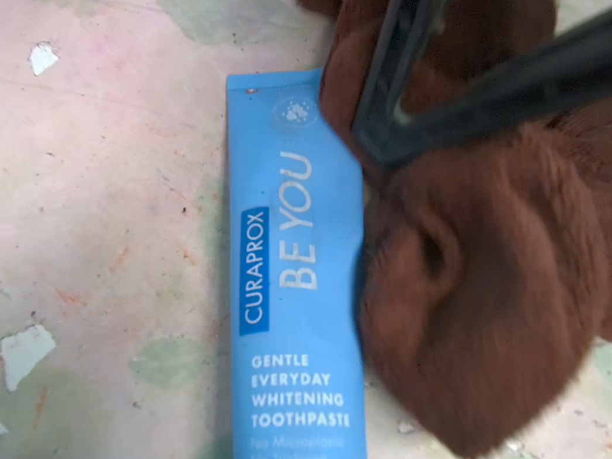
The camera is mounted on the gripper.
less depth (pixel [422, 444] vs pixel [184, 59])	Pixel [422, 444].
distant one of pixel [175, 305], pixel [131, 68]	Pixel [131, 68].
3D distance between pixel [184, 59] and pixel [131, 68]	0.7 inches.
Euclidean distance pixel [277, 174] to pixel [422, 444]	3.0 inches.
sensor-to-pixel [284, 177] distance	4.0 inches.
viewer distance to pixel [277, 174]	4.0 inches.
